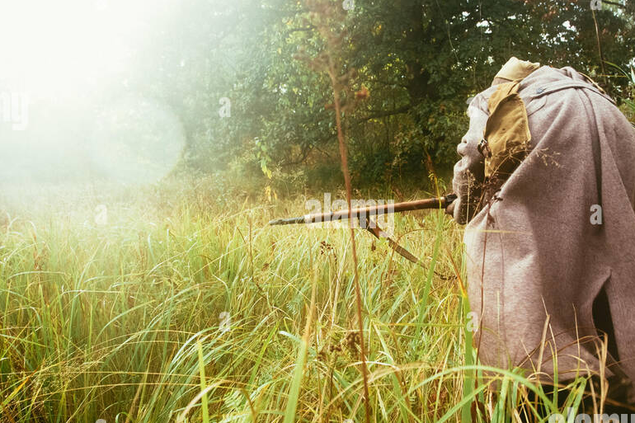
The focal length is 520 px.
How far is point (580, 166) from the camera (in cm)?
145.4
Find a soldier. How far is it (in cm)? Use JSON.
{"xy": [562, 237], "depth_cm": 145.5}
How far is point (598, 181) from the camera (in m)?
1.495
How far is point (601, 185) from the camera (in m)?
1.478
